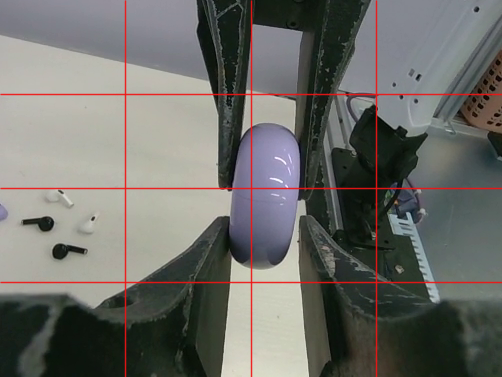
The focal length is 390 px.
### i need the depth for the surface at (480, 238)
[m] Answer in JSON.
{"estimate_m": 0.588}

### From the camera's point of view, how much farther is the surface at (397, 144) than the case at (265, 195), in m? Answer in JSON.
{"estimate_m": 0.351}

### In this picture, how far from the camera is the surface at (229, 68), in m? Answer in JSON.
{"estimate_m": 0.118}

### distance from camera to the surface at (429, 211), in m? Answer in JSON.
{"estimate_m": 0.605}

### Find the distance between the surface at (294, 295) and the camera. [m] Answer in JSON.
{"estimate_m": 0.452}

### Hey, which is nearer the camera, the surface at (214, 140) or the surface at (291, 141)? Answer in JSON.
{"estimate": "surface at (291, 141)"}

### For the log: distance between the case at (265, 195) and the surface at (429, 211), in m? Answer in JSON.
{"estimate_m": 0.567}

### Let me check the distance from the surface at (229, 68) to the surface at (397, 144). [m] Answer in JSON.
{"estimate_m": 0.391}

